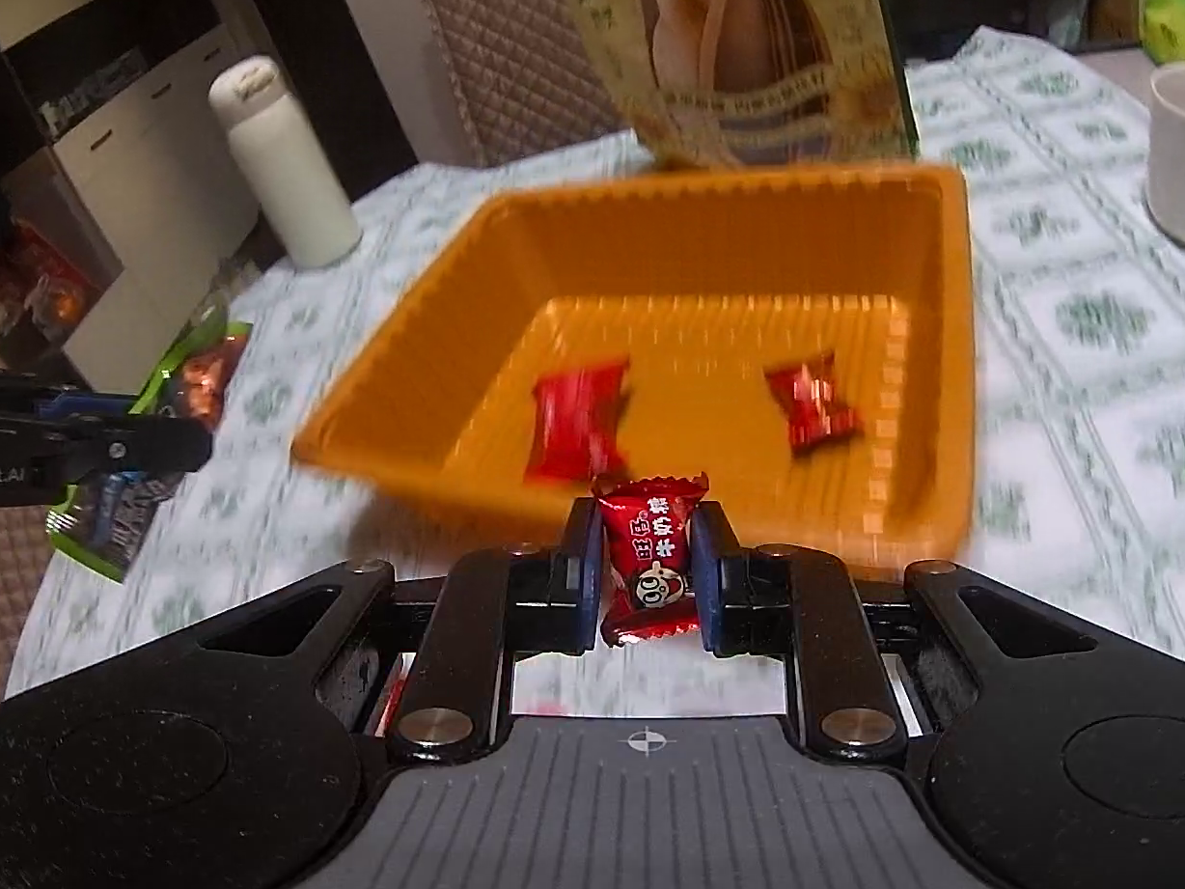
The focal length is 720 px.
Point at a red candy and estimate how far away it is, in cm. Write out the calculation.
Pixel: (648, 552)
Edge pixels: (652, 477), (657, 638)
Span in pixels = √((657 − 652)² + (638 − 477)²) = 161 px
True span ≈ 3.1 cm
Distance from the camera = focal length × true span ÷ span in pixels = 720 × 3.1 ÷ 161 = 13.9 cm
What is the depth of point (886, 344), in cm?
33.7
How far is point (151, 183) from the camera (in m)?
2.044
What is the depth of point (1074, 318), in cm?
31.4
